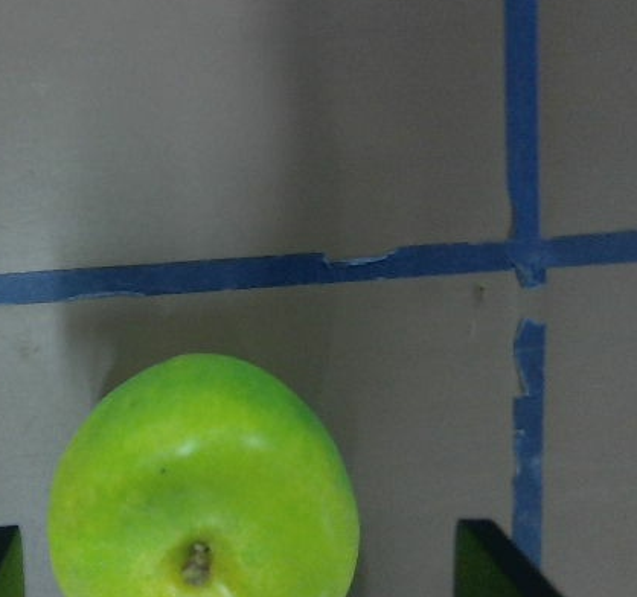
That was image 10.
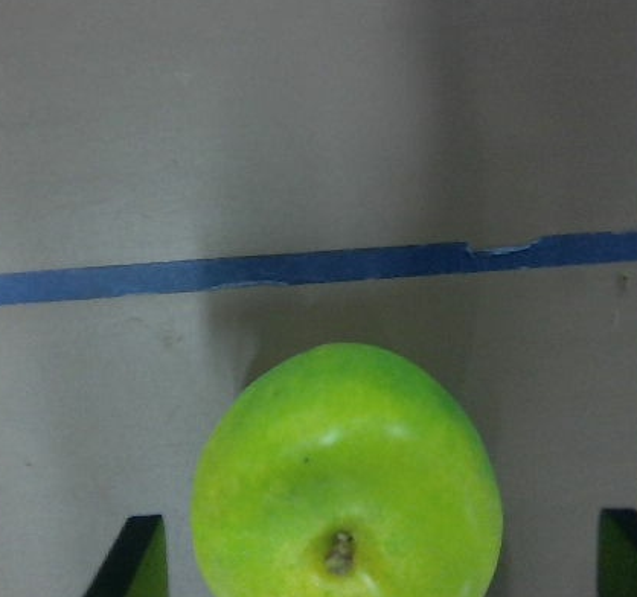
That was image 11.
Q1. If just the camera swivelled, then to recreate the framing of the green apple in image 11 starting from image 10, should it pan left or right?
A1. Left.

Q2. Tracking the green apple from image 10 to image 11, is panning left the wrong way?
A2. Yes.

